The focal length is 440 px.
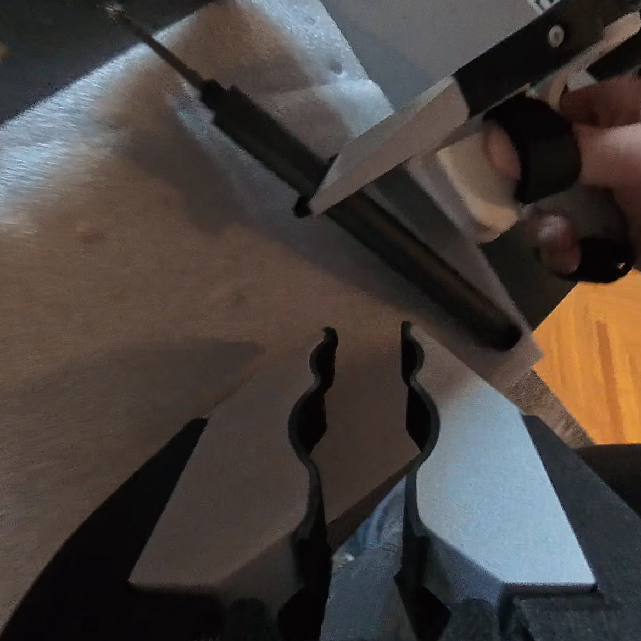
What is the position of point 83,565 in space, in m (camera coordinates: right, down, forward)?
(-0.035, 0.037, 0.067)

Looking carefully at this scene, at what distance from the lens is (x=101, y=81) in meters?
0.197

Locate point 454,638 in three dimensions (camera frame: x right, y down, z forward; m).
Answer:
(0.017, 0.041, 0.050)

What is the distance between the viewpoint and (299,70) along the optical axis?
0.234 metres

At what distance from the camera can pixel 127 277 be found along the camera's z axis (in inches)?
6.67

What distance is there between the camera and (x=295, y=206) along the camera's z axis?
0.187 metres

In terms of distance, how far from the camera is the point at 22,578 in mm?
127

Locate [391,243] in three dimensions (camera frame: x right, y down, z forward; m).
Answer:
(0.030, -0.029, 0.179)

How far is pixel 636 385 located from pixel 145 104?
202.7 centimetres

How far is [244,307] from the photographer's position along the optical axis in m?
0.178

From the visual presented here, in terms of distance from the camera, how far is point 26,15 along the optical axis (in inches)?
5.15

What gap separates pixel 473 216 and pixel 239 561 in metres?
0.148

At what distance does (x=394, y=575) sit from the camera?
0.155 m

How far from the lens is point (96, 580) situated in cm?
6.5
